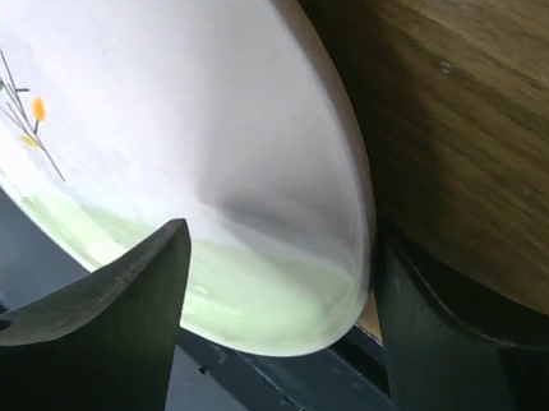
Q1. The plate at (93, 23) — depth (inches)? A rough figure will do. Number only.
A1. 6

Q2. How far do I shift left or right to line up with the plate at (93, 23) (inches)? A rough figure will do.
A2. left: 2

